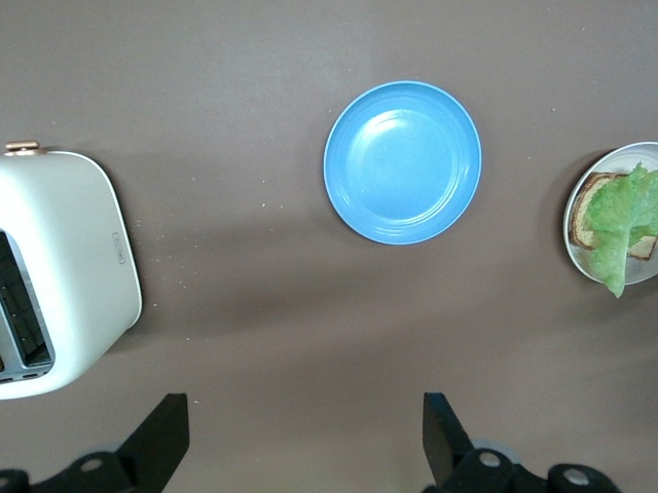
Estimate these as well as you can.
If someone blew on the toaster from the side facing away from the middle of the photo, which way would it drift in the image, right or left? right
From the camera's view, does the toaster add to the count of things on the gripper's right side? no
